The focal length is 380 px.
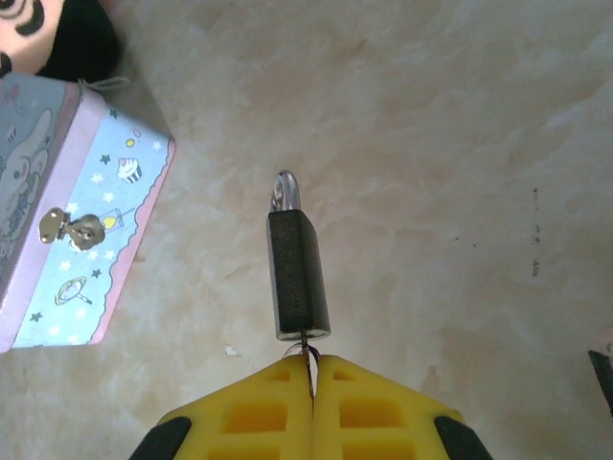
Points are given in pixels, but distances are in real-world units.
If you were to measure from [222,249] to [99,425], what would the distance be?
15.9 centimetres

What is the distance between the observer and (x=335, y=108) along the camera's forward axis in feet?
0.72

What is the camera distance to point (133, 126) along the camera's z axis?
9.92 inches

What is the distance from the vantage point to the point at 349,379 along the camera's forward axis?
3.09 inches

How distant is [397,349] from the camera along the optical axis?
0.569ft

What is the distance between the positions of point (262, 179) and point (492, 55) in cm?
14.1

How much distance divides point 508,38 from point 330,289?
0.15 metres

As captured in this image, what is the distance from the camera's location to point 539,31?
0.563 ft

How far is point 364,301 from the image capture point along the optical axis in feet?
0.61

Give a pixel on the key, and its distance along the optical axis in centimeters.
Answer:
[306, 352], 9.1 centimeters

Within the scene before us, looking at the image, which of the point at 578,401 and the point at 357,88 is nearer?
the point at 578,401

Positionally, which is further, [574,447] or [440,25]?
[440,25]

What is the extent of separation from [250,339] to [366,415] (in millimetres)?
152

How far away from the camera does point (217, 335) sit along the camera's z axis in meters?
0.23

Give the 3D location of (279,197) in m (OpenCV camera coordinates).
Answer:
(-0.010, -0.011, 0.128)

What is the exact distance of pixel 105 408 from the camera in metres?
0.26

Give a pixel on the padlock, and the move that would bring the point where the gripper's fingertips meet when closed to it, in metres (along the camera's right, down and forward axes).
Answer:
(298, 278), offset (-0.003, -0.024, -0.005)

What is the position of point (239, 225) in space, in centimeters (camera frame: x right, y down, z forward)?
(-4.3, -0.3, 23.7)

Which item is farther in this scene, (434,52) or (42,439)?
(42,439)
